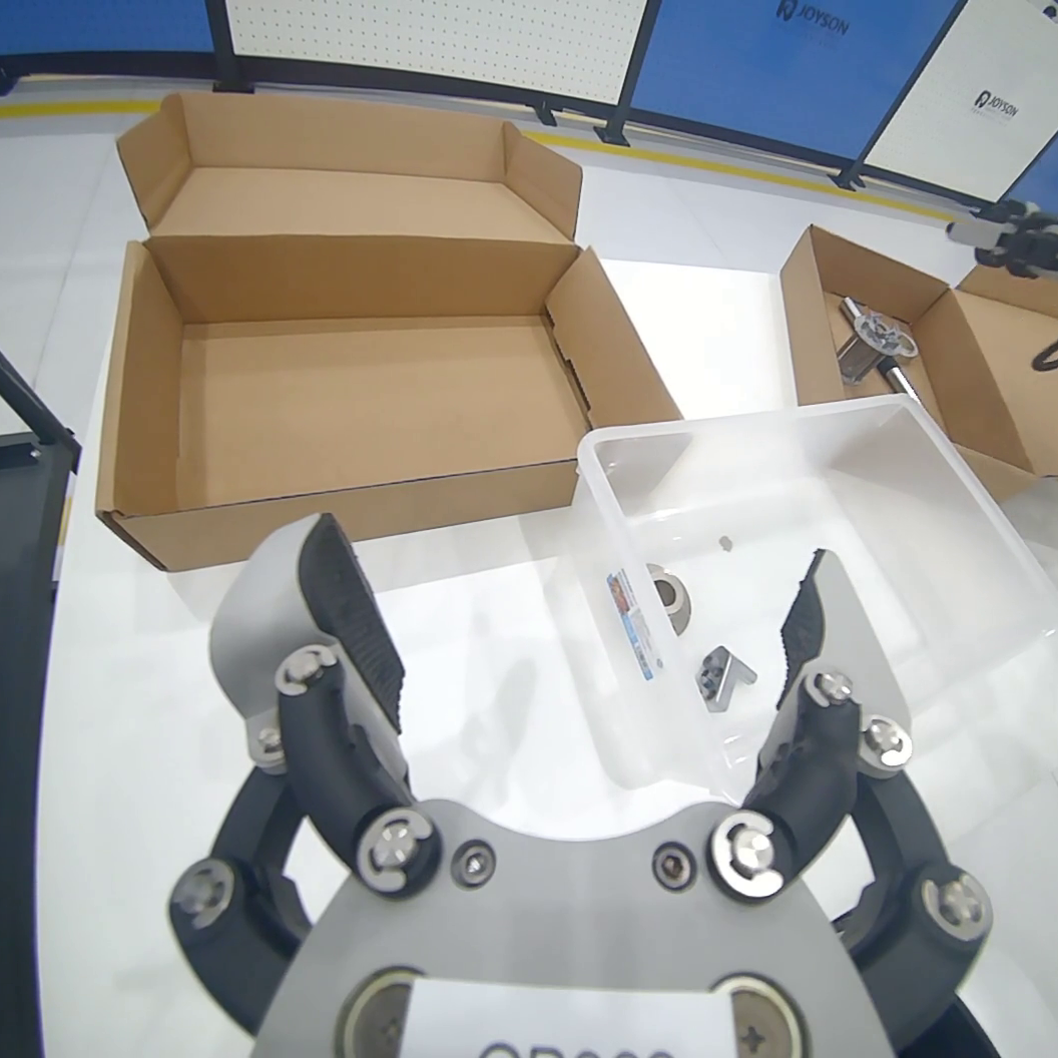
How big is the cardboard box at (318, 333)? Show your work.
Physical span ≈ 32.5 cm
Endpoints: (116, 330), (638, 338)
Span in pixels = √((638 - 116)² + (338 - 330)²) = 522 px
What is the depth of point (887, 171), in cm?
215.8
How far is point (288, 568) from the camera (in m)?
0.089
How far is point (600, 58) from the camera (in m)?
1.572
